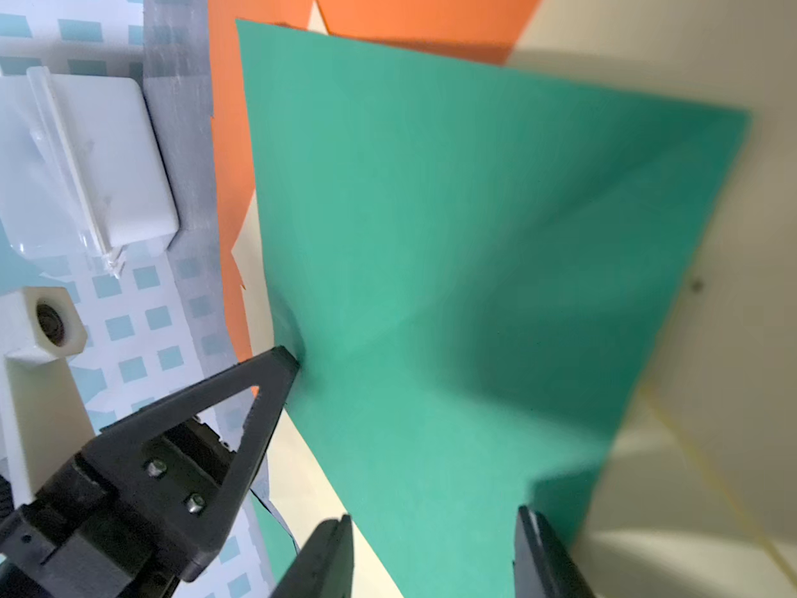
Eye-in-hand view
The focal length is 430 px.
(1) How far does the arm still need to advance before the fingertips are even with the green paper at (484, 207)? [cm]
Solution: 2.3 centimeters
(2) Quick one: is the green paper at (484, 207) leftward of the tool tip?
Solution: No
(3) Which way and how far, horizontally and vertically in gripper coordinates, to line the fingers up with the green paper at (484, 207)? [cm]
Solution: Right: 1.1 centimeters / up: 6.6 centimeters
